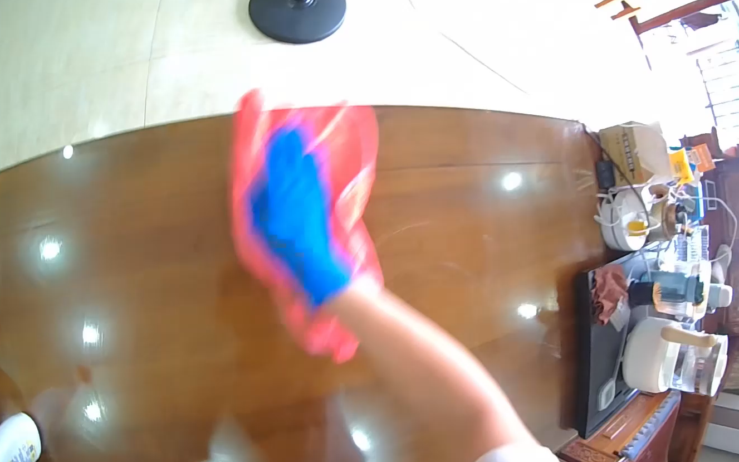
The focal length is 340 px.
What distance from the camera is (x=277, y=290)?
1.188ft

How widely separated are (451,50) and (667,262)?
0.812 meters

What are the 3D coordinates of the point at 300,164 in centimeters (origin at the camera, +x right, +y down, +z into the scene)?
(-8.0, -7.7, 38.5)

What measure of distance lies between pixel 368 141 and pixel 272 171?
0.122 metres

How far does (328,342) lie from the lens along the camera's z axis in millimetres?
389

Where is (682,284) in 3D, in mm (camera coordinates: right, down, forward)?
(667, 112, 501)

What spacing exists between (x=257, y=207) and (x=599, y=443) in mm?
1535

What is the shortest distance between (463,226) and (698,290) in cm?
55.5

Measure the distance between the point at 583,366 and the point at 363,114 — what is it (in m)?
0.578

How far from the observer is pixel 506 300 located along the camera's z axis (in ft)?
1.637

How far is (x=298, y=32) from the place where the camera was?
0.919 m

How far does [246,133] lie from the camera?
354 mm

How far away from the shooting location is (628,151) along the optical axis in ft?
1.759

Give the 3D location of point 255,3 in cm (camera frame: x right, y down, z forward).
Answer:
(-37.9, -71.5, 87.3)

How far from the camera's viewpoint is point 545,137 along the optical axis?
0.538m

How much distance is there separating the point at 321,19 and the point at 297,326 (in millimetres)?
954

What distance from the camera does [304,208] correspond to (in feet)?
1.235

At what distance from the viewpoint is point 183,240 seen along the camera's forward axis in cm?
36.3
